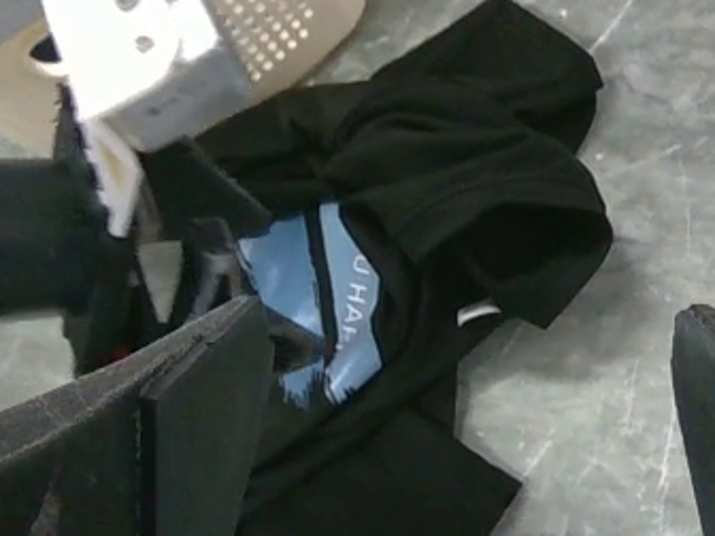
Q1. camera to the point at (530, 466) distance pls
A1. 43.3cm.

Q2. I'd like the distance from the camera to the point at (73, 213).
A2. 30.1cm.

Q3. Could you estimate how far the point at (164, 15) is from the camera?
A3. 25.3cm.

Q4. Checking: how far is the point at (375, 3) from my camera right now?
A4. 58.3cm.

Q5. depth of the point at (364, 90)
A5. 45.9cm.

